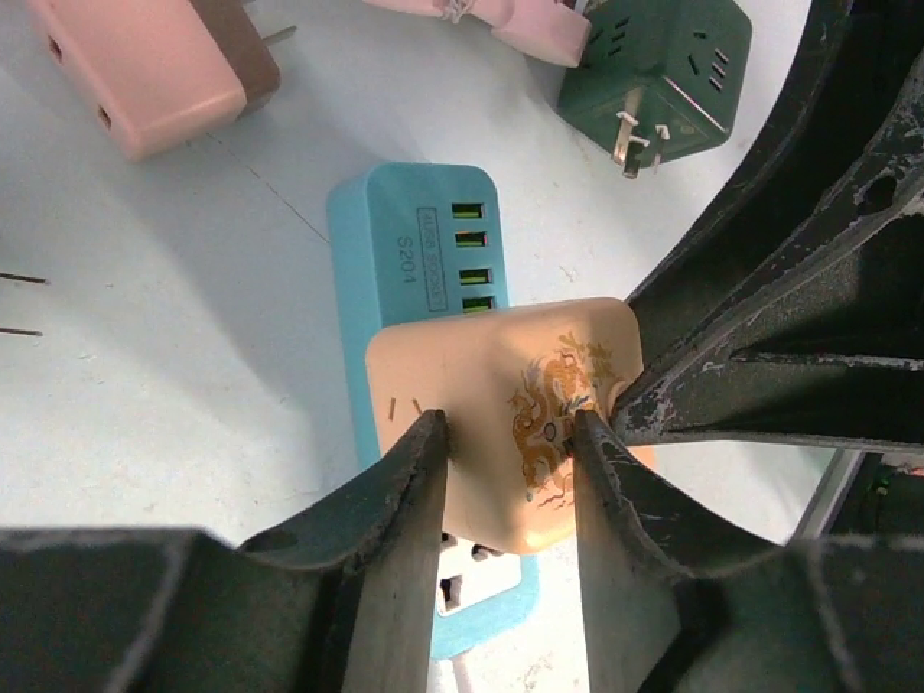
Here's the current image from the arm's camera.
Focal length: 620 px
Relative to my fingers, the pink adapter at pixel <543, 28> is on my right.
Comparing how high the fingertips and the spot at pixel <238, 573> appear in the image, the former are higher.
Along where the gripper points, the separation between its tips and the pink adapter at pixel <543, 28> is 149 mm.
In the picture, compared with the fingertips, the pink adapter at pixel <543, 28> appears higher.
